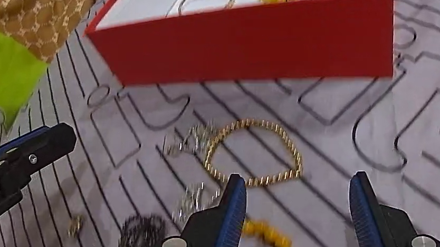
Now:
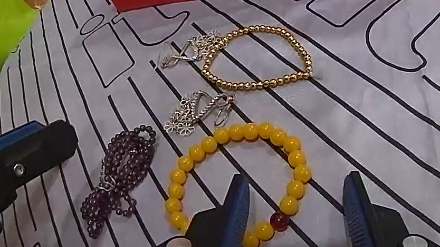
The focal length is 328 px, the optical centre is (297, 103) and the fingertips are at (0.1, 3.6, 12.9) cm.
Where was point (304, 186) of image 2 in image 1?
out of view
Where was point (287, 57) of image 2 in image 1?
[280, 154]
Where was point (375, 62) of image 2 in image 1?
[359, 162]
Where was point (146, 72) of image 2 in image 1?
[153, 158]
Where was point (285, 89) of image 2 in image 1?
[277, 188]
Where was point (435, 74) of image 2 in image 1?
[414, 174]
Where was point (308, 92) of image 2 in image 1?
[298, 192]
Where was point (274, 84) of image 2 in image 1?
[268, 182]
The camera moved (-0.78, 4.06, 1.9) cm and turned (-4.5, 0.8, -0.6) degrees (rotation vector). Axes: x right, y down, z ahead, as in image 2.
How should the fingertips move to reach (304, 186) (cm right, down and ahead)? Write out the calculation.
Match in image 1: out of view, so can't triangulate
Depth ≈ 13.3 cm
Right of the camera = (x - centre x) × depth / focal length = (304 - 297) × 13.3 / 328 = 0.3 cm
Down from the camera = (y - centre y) × depth / focal length = (186 - 103) × 13.3 / 328 = 3.4 cm
From the fingertips = (right, down, depth) - fingertips = (0.3, 3.4, 13.3) - (0.1, 3.6, 12.9) = (0.2, -0.2, 0.4) cm
Between the fingers? yes
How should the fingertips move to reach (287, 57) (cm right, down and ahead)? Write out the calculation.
Match in image 1: (280, 154)
Lens distortion: small
With the camera's turn undone = (280, 154) rotated by (4.5, -0.8, 0.6) degrees = (275, 128)
Parallax in y = 128 - 57 = 71 px
Pixels from centre = 128 - 103 = 25 px
Depth = (focal length × move down - pixels from centre × move ahead) / parallax = (328 × 4.06 - 25 × 1.9) / 71 = (1331.68 - 47.5) / 71 = 1284.18 / 71 = 18.1 cm
Right of the camera = (x - centre x) × depth / focal length = (287 - 297) × 18.1 / 328 = -0.6 cm
Down from the camera = (y - centre y) × depth / focal length = (57 - 103) × 18.1 / 328 = -2.5 cm
From the fingertips = (right, down, depth) - fingertips = (-0.6, -2.5, 18.1) - (0.1, 3.6, 12.9) = (-0.7, -6.1, 5.2) cm
Between the fingers? no
